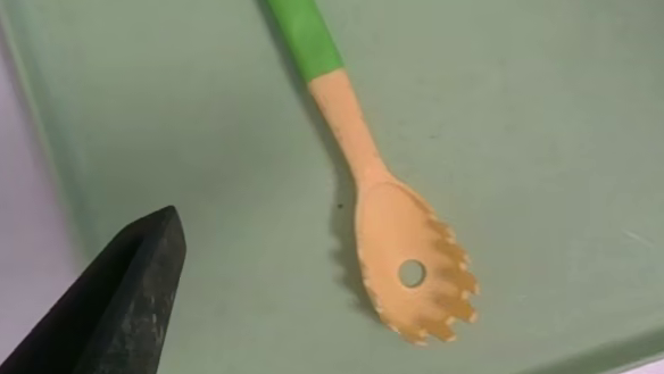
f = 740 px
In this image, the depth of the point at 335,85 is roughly 249 mm.
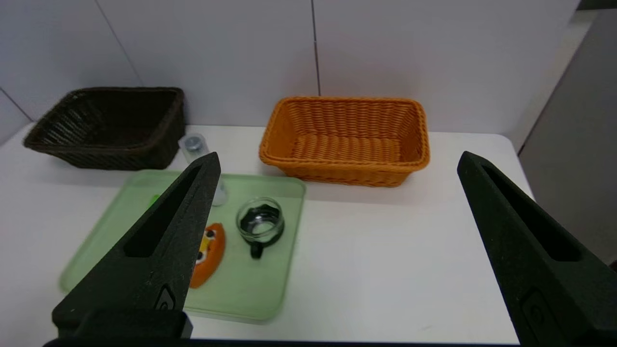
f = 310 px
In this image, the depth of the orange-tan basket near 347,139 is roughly 673 mm.
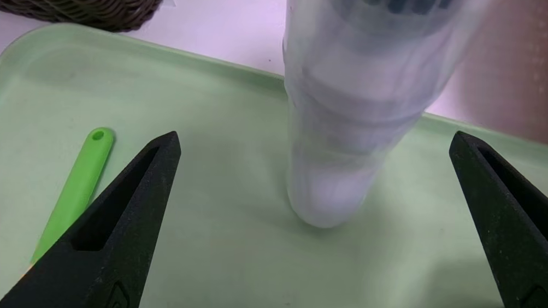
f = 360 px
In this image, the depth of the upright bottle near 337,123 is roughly 87 mm.
